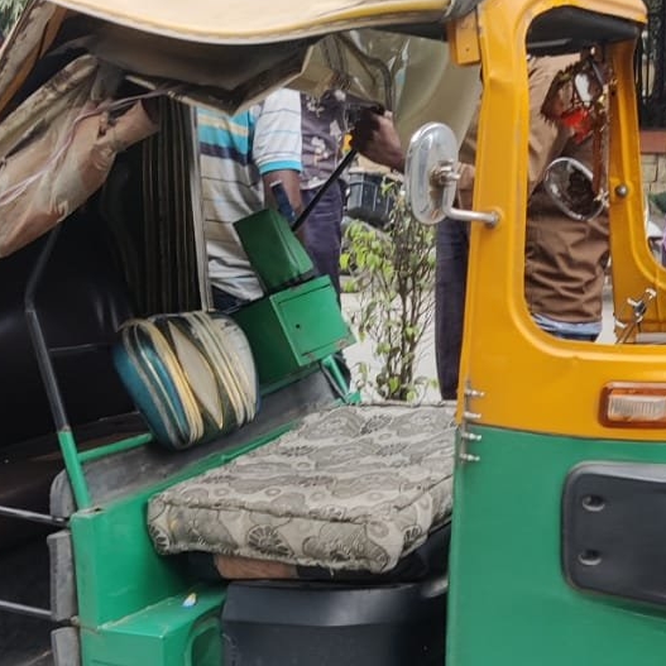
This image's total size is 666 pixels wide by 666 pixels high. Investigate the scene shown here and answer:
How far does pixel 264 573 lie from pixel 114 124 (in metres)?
0.92

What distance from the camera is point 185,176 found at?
388 centimetres

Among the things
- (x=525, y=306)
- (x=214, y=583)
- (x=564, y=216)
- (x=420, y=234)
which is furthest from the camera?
(x=420, y=234)

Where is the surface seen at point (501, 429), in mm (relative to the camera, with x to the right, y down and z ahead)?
(291, 167, 2629)

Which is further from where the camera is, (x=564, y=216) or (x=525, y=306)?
(x=564, y=216)

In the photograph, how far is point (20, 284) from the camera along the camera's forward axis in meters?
3.76

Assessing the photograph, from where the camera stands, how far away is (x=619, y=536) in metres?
2.54

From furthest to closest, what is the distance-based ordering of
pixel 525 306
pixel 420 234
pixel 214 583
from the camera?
1. pixel 420 234
2. pixel 214 583
3. pixel 525 306

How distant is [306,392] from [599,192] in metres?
0.92

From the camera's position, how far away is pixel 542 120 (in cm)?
362

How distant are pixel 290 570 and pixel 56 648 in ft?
1.63

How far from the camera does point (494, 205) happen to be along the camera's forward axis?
8.65ft

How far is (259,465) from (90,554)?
49 cm

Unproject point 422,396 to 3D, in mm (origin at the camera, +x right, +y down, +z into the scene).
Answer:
(401, 286, 6814)

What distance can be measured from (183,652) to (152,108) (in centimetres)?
110

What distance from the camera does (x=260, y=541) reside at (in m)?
2.96

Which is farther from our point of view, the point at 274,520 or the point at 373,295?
the point at 373,295

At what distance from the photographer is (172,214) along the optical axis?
393 centimetres

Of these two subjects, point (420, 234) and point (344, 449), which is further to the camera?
point (420, 234)

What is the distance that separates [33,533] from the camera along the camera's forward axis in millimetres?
3605

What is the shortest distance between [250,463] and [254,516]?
36cm

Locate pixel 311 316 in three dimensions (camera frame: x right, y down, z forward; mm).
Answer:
(-57, -41, 3998)

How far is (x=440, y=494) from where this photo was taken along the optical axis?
10.00 ft
